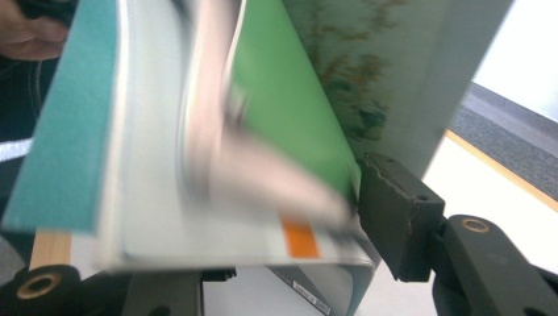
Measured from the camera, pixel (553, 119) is 1.360 meters away.
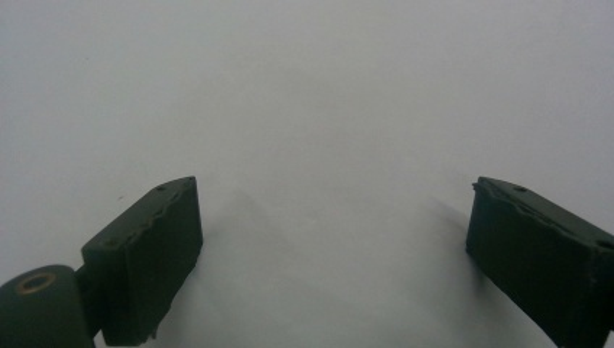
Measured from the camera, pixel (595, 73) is 0.133 meters away.
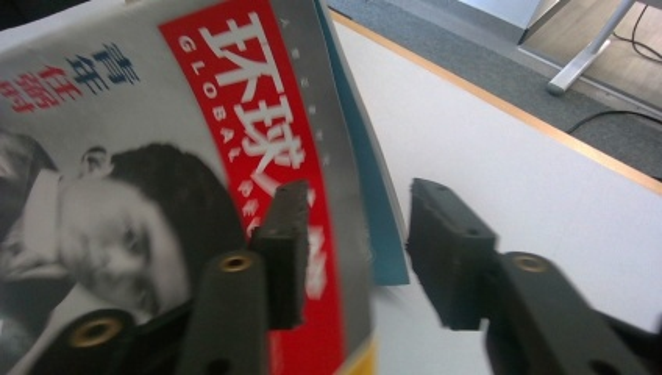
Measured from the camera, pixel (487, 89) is 1.383 meters away.
